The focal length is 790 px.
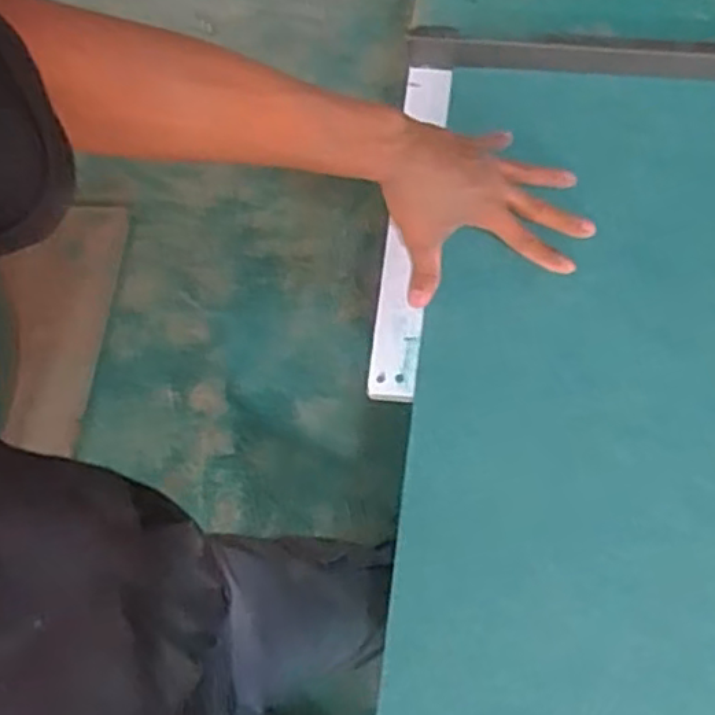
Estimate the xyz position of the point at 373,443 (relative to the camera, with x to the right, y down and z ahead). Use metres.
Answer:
(0.037, 0.148, 1.431)

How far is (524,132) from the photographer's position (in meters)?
0.68

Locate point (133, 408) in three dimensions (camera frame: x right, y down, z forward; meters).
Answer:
(-0.392, 0.084, 1.522)

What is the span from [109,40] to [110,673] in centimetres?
30.4

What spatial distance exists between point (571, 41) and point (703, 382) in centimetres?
31.8

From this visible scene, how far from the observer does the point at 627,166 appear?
2.093 feet

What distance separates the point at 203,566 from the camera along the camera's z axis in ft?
1.86

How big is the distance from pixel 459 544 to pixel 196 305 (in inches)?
42.90

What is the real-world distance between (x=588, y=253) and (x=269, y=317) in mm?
1002

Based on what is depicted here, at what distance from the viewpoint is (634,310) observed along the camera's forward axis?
61.0 cm

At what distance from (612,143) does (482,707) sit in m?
0.45

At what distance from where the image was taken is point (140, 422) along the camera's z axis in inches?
59.32

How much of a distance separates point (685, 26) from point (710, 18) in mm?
22

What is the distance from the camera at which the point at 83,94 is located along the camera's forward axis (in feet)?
1.30

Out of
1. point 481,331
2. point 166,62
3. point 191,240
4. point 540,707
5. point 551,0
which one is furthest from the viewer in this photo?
point 191,240

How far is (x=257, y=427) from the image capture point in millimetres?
1472

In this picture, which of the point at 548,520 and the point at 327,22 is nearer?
the point at 548,520

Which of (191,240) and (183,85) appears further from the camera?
(191,240)

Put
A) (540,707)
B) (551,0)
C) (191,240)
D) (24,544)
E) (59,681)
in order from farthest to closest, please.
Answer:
(191,240) → (551,0) → (540,707) → (59,681) → (24,544)

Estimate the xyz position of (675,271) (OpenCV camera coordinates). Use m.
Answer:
(0.259, -0.071, 0.609)

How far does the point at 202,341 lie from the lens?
1549 mm

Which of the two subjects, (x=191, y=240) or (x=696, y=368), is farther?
(x=191, y=240)

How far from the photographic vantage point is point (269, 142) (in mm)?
496
